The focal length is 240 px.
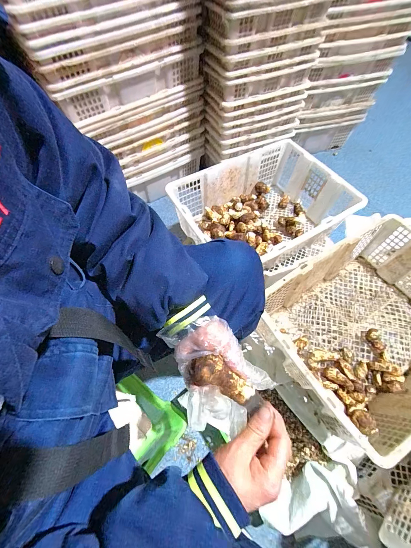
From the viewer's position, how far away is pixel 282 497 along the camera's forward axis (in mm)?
548

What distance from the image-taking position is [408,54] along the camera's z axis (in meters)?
1.306

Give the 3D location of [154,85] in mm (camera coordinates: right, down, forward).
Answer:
(-167, -615, 785)

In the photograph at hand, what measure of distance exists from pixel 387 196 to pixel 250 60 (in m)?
0.839

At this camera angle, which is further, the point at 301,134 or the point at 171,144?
the point at 301,134

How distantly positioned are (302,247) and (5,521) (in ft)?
2.620

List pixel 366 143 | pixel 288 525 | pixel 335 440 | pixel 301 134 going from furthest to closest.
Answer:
pixel 366 143, pixel 301 134, pixel 335 440, pixel 288 525

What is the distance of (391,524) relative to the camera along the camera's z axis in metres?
0.441

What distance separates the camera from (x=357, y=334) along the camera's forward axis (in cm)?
62.4

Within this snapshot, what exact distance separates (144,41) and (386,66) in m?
0.895

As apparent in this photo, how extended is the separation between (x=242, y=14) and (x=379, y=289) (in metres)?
0.840

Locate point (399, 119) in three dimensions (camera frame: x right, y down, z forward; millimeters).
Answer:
(1070, -855, 1333)

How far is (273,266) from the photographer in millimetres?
749

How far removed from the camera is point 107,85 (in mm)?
703

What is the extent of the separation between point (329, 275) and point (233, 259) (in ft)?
1.420

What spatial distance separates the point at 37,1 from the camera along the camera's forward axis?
51.3 cm

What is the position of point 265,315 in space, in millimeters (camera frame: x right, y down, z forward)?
(124, 84, 500)

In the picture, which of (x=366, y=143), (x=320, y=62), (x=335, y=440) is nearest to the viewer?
(x=335, y=440)

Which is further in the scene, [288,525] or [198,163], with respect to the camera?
[198,163]

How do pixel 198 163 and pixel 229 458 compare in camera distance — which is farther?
pixel 198 163

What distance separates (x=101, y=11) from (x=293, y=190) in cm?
71.4

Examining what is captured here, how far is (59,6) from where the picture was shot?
533 mm

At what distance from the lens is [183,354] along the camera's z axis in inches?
12.89
